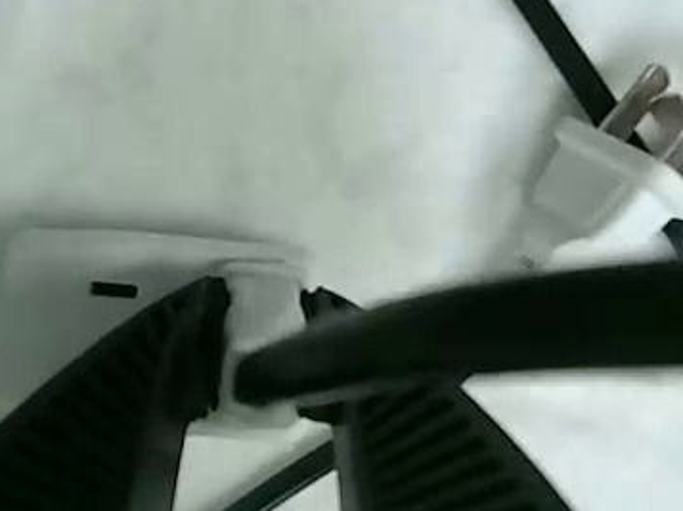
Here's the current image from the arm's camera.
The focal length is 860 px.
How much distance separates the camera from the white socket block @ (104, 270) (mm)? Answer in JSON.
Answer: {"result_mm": 148}
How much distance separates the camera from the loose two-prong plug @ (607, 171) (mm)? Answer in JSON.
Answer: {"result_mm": 142}
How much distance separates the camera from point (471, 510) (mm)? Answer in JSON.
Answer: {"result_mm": 93}
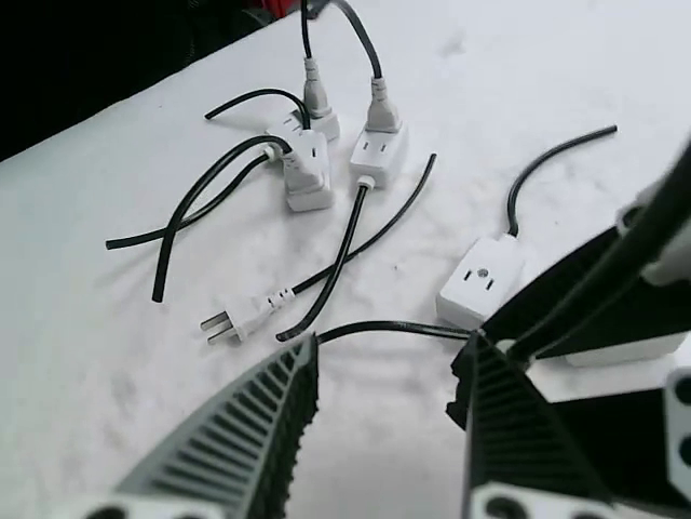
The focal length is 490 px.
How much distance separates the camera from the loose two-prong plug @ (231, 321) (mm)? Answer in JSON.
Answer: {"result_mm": 278}
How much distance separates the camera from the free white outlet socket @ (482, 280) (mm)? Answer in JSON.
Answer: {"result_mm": 252}
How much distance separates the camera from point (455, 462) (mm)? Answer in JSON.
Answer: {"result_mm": 215}
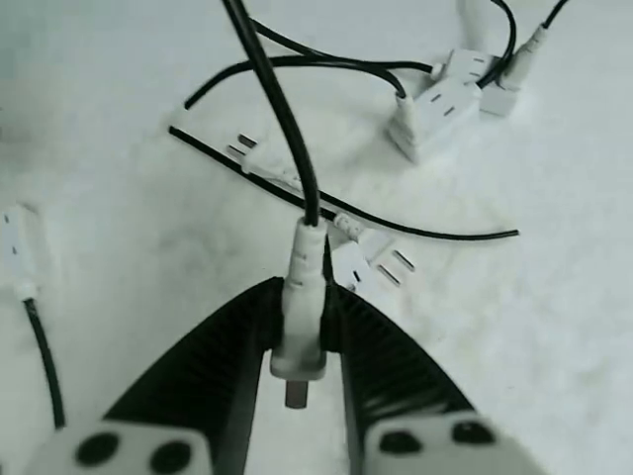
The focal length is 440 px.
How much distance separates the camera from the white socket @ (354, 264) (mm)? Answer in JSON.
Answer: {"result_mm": 240}
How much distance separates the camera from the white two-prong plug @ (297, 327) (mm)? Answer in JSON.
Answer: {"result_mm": 127}
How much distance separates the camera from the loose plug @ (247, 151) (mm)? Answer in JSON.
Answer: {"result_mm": 287}
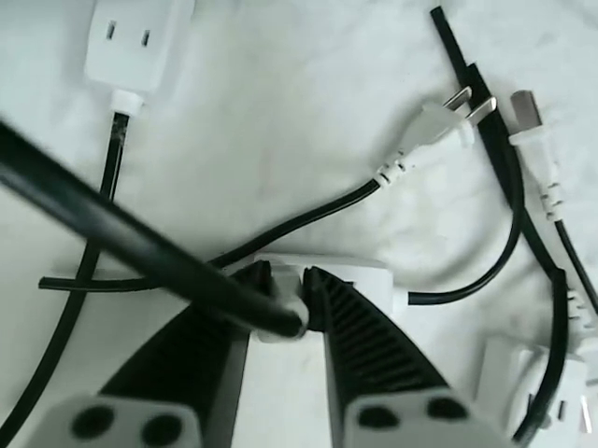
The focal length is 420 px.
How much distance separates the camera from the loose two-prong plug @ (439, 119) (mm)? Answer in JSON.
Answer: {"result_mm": 170}
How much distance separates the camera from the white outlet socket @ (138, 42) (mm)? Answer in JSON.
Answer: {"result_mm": 156}
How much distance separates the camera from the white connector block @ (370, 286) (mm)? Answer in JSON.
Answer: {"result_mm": 155}
